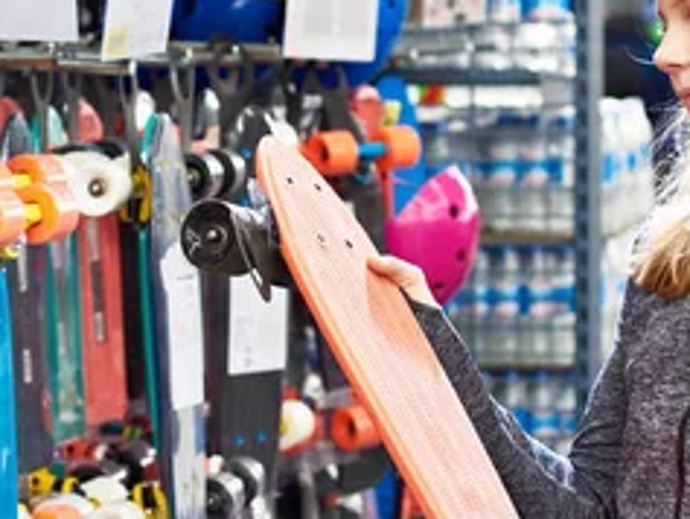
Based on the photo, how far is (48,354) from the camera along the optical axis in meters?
2.65

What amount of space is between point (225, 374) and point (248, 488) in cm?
15

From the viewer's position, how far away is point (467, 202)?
11.1 feet

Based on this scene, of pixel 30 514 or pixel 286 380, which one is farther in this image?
pixel 286 380

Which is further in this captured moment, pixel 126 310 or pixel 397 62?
pixel 397 62

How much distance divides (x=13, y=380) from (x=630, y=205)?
2.79 meters

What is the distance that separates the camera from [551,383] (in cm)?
457

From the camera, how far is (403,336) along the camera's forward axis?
2.02 metres

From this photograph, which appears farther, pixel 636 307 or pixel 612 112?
pixel 612 112

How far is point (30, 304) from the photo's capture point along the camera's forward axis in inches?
102

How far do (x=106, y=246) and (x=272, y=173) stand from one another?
807 millimetres

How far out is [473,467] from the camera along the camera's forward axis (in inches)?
78.8

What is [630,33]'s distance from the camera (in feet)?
28.2

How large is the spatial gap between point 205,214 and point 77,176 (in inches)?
24.6

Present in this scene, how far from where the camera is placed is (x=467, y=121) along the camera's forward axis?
15.0 feet

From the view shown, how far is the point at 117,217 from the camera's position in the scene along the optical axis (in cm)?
273

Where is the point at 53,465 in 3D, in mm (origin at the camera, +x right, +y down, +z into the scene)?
(-343, 242, 2628)

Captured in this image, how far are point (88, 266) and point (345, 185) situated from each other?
1.86 feet

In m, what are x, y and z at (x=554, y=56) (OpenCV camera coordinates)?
(0.43, -0.41, 4.56)

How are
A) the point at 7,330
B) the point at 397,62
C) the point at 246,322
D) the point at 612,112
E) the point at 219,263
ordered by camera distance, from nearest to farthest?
1. the point at 219,263
2. the point at 7,330
3. the point at 246,322
4. the point at 397,62
5. the point at 612,112

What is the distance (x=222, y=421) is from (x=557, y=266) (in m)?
1.74

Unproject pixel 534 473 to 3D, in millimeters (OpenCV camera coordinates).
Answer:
(178, 202, 2104)

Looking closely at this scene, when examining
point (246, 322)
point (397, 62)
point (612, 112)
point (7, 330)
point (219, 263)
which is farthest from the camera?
point (612, 112)
